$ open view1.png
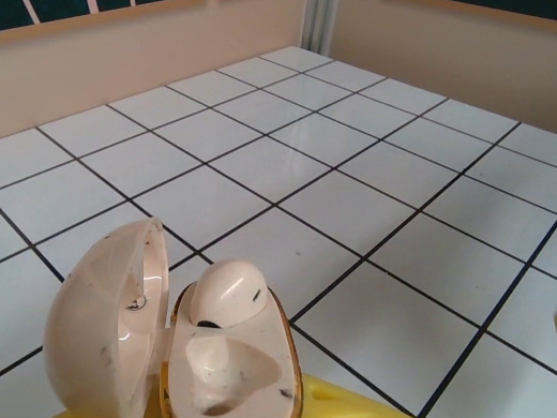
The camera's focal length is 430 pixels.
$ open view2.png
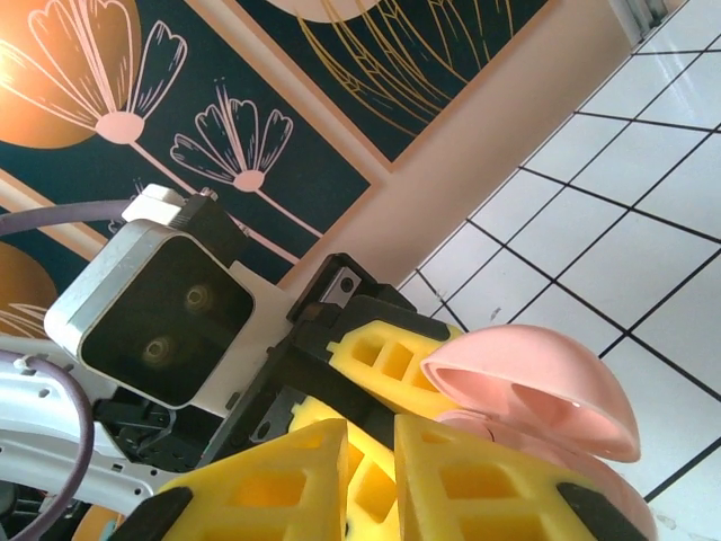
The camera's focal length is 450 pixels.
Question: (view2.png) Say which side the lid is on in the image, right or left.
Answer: right

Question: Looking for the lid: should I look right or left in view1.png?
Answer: left

